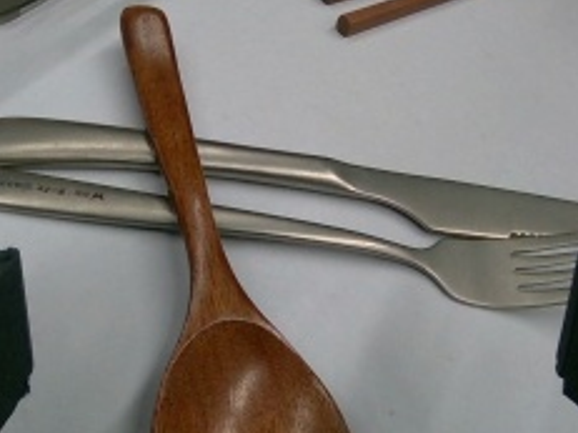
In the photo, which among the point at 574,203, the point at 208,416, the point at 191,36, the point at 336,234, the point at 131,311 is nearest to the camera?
the point at 208,416

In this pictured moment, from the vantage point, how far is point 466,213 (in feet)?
0.566

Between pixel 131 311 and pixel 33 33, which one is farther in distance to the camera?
pixel 33 33

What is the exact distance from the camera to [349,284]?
15.1cm

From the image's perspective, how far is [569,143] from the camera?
210 mm

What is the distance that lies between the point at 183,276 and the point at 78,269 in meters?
0.027

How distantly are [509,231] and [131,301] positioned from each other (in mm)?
115

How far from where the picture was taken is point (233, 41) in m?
0.209

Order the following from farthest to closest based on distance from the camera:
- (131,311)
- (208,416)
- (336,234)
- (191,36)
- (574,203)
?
(191,36) > (574,203) > (336,234) > (131,311) > (208,416)

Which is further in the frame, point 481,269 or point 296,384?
point 481,269

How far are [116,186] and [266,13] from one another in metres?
0.110

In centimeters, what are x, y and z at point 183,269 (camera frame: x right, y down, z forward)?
(-2.8, 1.4, 14.4)

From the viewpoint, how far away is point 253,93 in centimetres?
19.3

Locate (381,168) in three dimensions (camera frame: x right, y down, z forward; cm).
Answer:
(3.0, -1.6, 18.2)

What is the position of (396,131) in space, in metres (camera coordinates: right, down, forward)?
(0.037, -0.030, 0.195)

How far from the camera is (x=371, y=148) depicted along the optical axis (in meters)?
0.188

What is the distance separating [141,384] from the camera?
4.85 inches

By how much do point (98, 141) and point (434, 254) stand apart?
0.104 m

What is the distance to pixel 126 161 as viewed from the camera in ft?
0.520

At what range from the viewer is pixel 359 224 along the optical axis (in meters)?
0.164

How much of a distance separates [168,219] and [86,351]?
0.042 meters

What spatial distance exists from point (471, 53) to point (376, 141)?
7.6 cm
